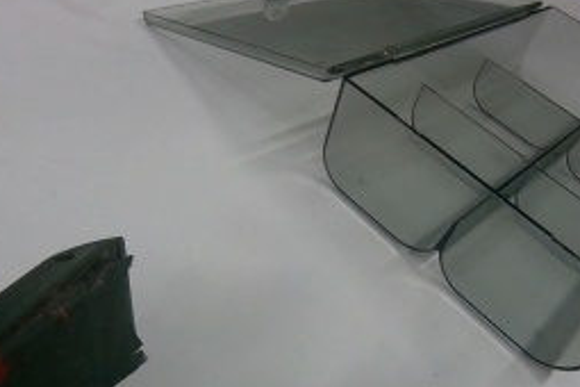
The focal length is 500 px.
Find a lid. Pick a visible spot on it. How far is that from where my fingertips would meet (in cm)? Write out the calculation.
Where the fingertips would meet: pixel (362, 276), depth ≈ 11.4 cm
Lid: pixel (328, 28), depth ≈ 28.4 cm
Forward = object depth - fingertip depth = 28.4 - 11.4 = 17.0 cm
Right of the fingertips ≈ -0.5 cm
Down from the fingertips ≈ -13.2 cm
Straight-line distance = sqrt(forward^2 + right^2 + down^2) = sqrt(17.0^2 + (-0.5)^2 + (-13.2)^2) = 21.5 cm
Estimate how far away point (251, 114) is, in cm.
21.8
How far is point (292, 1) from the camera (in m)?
0.299
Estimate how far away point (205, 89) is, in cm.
22.1
